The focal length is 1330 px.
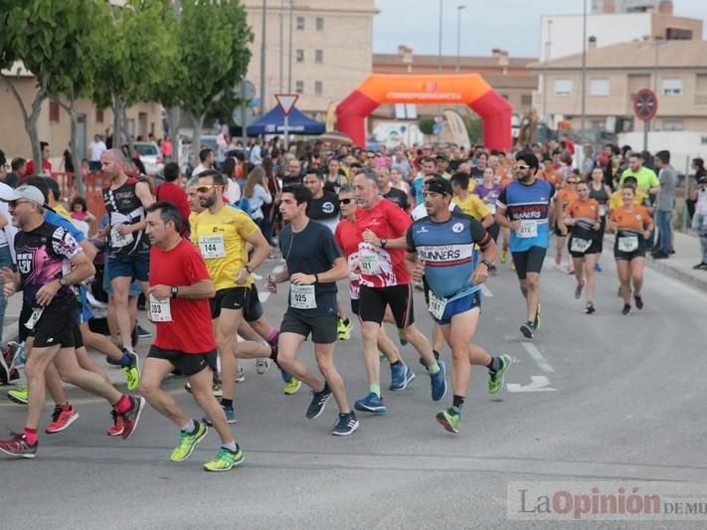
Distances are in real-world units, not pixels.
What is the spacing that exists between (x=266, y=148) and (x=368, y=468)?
35.5 meters

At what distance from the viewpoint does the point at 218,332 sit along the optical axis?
9910mm

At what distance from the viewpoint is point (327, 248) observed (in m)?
9.68

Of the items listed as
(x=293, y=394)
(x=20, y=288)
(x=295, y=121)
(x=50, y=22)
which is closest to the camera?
(x=20, y=288)

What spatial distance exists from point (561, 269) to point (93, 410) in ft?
43.9

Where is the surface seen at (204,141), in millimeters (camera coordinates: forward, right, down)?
(56584, -6337, -5238)

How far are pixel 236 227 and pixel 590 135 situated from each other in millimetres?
57991

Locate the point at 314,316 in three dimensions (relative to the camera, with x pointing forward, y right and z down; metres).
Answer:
(9.68, -0.28, 0.38)

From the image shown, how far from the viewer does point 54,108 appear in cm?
4482

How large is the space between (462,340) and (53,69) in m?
8.92

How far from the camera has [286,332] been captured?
971 cm

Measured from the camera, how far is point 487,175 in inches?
818

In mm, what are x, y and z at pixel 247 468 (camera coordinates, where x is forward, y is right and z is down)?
(8330, -666, 1275)

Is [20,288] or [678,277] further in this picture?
[678,277]

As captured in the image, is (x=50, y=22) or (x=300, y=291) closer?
(x=300, y=291)

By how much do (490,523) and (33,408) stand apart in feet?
11.1

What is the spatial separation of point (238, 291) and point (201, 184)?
85 cm

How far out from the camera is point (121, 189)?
1209cm

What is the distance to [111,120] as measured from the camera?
2140 inches

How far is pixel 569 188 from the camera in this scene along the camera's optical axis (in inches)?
743

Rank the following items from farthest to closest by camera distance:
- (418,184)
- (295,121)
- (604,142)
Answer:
(604,142)
(295,121)
(418,184)

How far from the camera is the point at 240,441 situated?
363 inches
